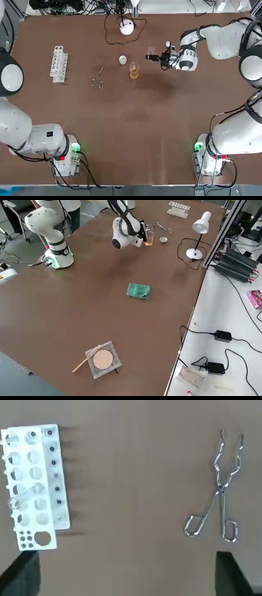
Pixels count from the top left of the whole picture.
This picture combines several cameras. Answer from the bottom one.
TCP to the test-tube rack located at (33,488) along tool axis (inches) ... 14.2
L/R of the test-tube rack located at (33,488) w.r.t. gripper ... left
